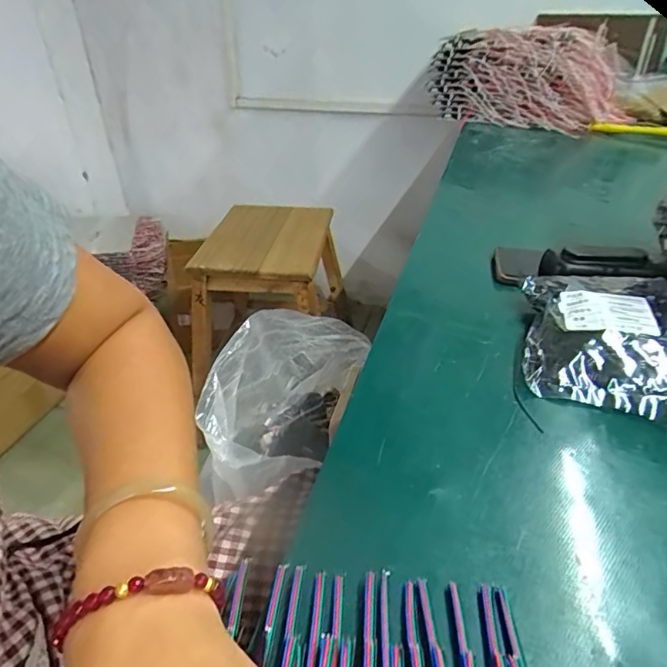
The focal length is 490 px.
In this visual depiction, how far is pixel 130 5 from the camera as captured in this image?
1.466 m

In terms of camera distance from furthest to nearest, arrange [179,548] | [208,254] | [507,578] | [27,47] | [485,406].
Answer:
1. [27,47]
2. [208,254]
3. [485,406]
4. [507,578]
5. [179,548]

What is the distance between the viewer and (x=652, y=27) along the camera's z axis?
103.2 cm

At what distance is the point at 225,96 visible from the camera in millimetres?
1529

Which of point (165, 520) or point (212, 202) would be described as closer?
point (165, 520)

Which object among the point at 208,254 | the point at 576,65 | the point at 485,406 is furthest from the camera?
the point at 208,254

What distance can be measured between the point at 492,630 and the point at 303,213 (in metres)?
1.147

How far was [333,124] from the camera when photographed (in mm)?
1401

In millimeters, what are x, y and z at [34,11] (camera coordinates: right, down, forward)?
(-901, -970, 1465)

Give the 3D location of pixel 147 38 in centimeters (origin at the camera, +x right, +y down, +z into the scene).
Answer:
(-58.1, -92.0, 152.0)

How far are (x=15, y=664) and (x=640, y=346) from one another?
1.526ft

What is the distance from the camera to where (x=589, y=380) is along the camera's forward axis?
0.374 m

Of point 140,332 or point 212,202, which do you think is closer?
point 140,332

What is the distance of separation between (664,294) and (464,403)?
0.217 meters

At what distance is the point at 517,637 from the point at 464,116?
3.587ft

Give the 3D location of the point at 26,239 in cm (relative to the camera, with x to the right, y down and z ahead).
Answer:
(-15.6, -4.8, 24.7)

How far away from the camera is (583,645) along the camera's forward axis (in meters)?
0.232

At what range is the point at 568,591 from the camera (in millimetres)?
252

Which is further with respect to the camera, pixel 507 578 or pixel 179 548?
pixel 507 578

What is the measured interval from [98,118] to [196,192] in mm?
394

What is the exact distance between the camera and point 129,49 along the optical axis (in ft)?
5.112

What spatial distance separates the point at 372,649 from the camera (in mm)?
221

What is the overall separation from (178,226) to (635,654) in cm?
182.2
